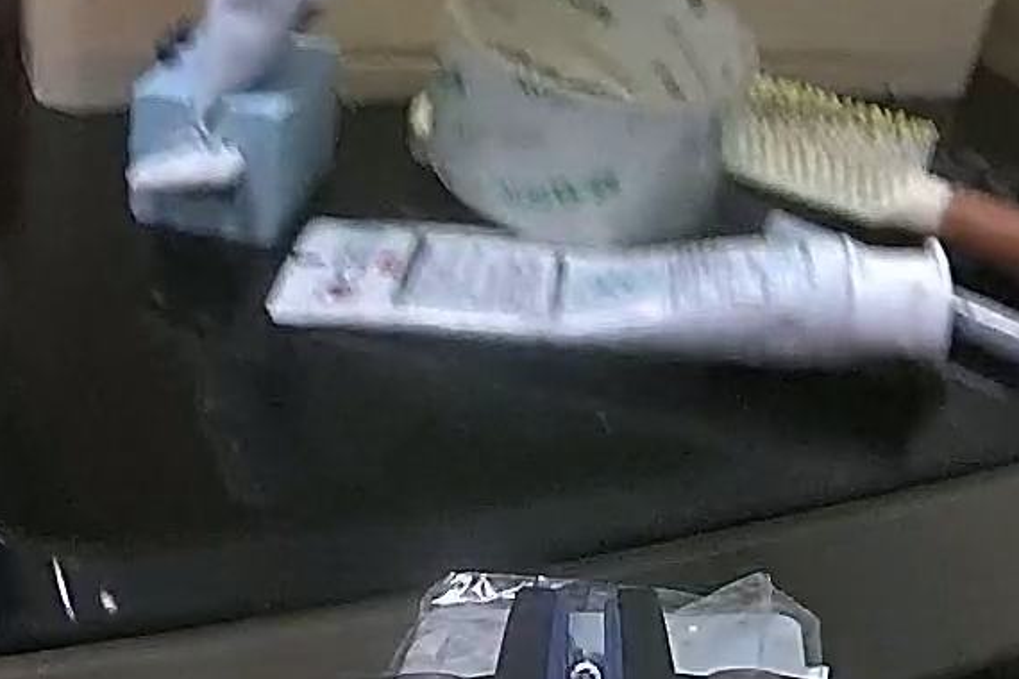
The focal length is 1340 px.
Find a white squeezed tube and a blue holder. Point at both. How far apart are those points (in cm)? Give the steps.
White squeezed tube: pixel (796, 295), depth: about 30.7 cm
Blue holder: pixel (281, 125), depth: about 32.2 cm
Offset in the image plane: about 13.1 cm
Depth offset = 32.2 - 30.7 = 1.5 cm
Straight-line distance = sqrt(offset in the image plane^2 + depth offset^2) = sqrt(13.1^2 + 1.5^2) = 13.2 cm
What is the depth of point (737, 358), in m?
0.31
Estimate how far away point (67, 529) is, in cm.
22.8
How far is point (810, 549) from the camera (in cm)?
27.9
